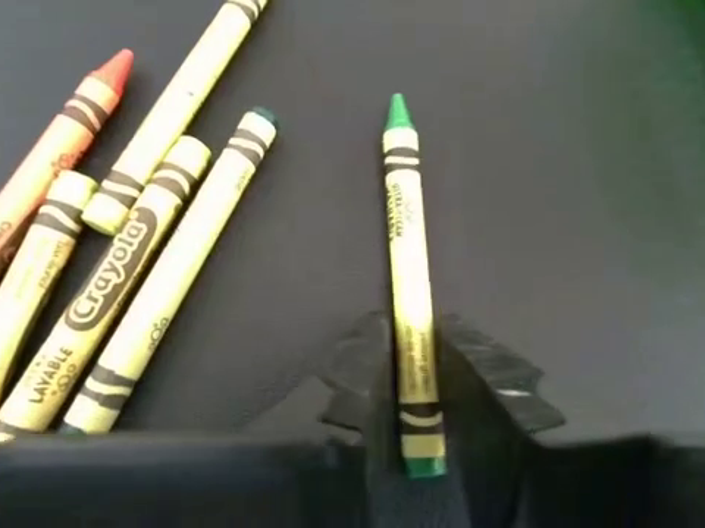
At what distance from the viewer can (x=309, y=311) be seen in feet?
0.365

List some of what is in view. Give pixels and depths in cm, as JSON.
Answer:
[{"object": "green-tipped crayon", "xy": [404, 220], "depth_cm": 11.5}]

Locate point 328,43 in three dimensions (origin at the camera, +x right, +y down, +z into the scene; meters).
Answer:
(-0.007, -0.062, 0.134)

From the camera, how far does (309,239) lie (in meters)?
0.116

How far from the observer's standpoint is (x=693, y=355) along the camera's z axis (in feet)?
0.389

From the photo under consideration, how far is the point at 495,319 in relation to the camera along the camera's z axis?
0.379 feet

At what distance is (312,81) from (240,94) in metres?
0.019

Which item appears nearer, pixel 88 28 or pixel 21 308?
pixel 21 308

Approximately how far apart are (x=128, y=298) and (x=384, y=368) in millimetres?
61

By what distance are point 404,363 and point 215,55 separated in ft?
0.292

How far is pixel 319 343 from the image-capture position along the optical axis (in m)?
0.109

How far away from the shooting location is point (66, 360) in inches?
3.70

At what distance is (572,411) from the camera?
6.6cm

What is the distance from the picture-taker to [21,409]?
90 mm

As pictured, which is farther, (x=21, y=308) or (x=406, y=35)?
(x=406, y=35)

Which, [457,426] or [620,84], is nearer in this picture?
[457,426]

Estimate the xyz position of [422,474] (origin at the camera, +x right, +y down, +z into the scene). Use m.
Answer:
(0.015, 0.044, 0.100)

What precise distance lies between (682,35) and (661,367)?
10.9cm
